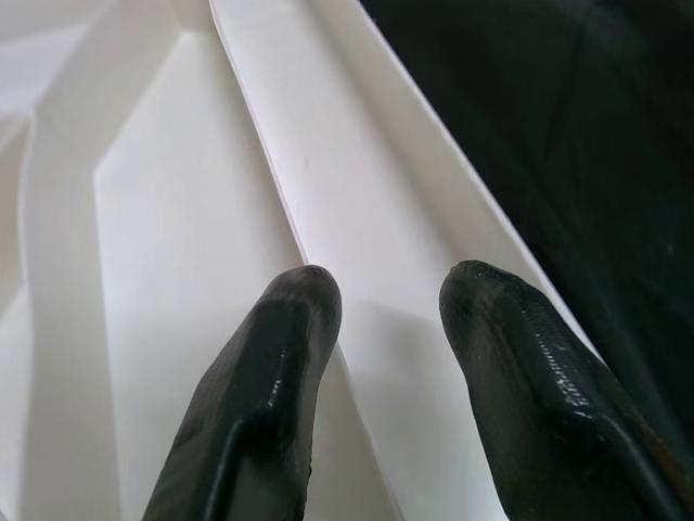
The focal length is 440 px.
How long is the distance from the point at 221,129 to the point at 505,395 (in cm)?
15.5

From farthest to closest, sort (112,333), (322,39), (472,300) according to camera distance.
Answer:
(322,39) > (112,333) > (472,300)

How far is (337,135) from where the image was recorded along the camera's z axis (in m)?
0.167

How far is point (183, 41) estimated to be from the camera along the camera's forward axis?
0.672ft

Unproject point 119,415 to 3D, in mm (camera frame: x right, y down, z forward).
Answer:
(-66, 45, 125)

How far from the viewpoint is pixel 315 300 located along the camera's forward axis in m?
0.081

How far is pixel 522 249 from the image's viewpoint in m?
0.131

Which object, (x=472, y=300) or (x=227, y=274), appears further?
(x=227, y=274)

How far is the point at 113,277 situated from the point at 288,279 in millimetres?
94

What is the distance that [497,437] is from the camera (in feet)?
0.229

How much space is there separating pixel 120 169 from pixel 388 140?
10.4 cm

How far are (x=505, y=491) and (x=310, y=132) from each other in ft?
0.449

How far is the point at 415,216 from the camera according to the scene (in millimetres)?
158

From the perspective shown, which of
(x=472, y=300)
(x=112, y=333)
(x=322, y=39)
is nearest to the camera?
(x=472, y=300)

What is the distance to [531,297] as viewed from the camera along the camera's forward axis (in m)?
0.072

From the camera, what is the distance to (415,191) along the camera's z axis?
16.1 centimetres

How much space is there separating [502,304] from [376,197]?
0.086 m

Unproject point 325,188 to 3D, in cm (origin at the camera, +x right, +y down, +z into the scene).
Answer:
(-0.8, -2.5, 15.4)

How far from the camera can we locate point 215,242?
0.491 feet

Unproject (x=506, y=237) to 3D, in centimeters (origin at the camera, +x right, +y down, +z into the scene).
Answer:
(4.9, -0.7, 13.5)

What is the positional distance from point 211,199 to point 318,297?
3.68 inches

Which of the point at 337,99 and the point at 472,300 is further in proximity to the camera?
the point at 337,99
